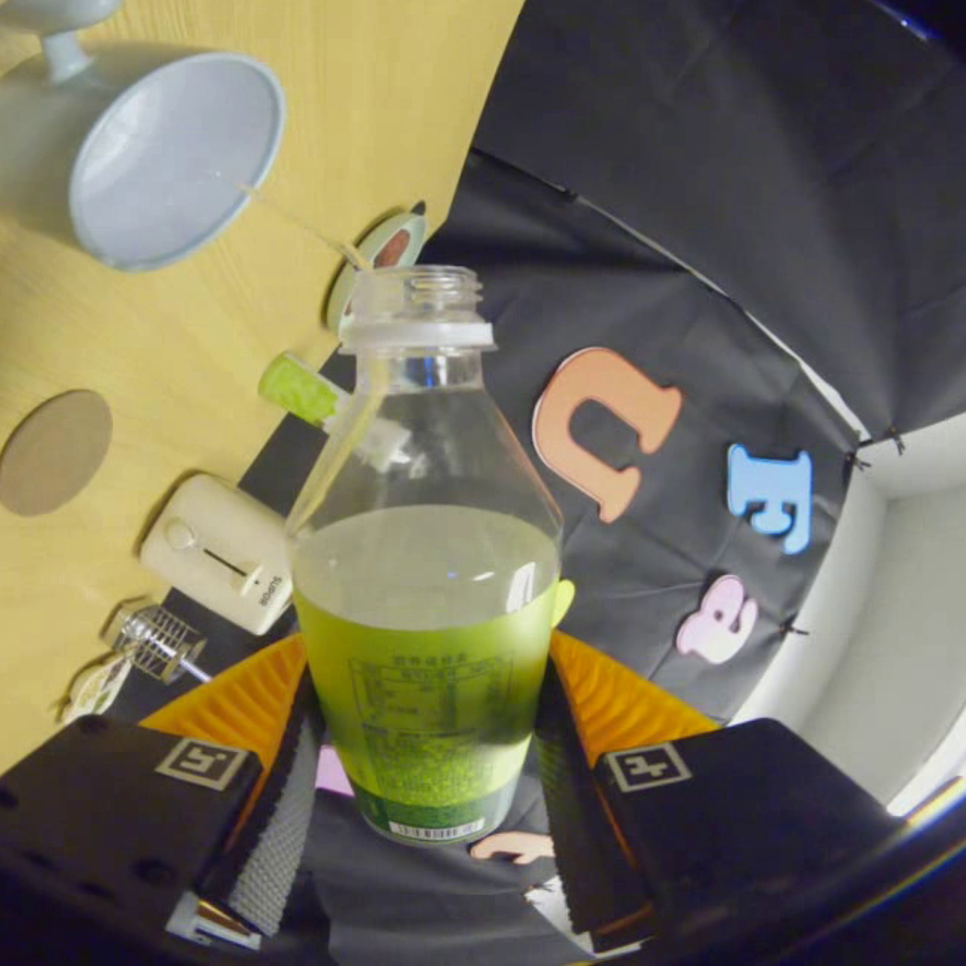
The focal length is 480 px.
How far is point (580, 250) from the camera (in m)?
0.85
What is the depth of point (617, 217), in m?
0.85
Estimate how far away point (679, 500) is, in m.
0.92
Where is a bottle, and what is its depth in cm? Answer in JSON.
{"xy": [427, 532], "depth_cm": 9.6}
